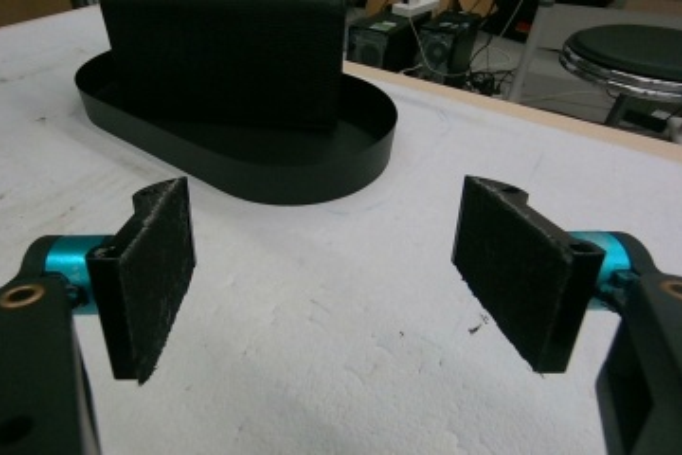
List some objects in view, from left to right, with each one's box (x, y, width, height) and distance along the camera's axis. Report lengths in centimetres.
- black oval tray: [76, 51, 322, 154]; 32.7 cm
- black box: [100, 0, 245, 129]; 31.9 cm
- black box: [347, 11, 83, 61]; 145.9 cm
- black box: [417, 11, 64, 76]; 151.6 cm

